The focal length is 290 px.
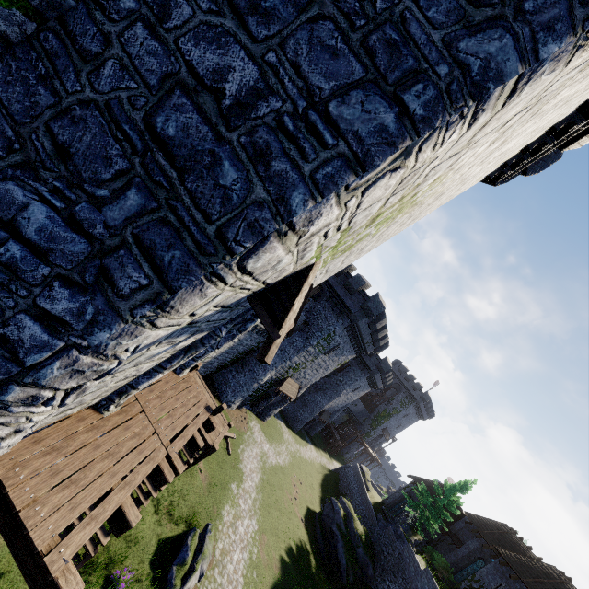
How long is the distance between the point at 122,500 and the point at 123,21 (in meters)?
6.60

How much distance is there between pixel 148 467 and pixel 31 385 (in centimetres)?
419

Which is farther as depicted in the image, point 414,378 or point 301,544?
point 414,378

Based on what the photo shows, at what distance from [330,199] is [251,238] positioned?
2.76 ft

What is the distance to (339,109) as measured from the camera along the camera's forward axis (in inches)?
105

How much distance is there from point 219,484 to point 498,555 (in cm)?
3058

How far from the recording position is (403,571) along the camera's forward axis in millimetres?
25922

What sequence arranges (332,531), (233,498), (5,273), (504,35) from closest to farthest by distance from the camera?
(5,273), (504,35), (233,498), (332,531)

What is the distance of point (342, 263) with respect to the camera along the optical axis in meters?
9.62

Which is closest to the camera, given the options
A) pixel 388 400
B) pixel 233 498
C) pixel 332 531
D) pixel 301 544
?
pixel 233 498

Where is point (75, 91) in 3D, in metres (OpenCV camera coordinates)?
(-2.07, -1.92, 2.78)

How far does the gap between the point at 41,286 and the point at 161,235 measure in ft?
3.57

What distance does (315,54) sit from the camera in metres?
2.71

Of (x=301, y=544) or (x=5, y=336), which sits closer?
(x=5, y=336)

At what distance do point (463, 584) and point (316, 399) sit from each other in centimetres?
2340

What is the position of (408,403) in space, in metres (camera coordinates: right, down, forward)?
(24.89, 23.89, 64.50)

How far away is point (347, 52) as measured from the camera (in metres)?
2.70

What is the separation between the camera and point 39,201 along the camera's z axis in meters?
2.66

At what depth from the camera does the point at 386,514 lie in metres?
33.8

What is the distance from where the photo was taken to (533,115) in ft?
15.3

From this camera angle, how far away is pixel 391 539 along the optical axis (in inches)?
1161

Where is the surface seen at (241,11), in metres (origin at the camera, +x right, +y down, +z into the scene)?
(-0.50, -2.66, 2.77)

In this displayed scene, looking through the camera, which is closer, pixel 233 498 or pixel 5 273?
pixel 5 273
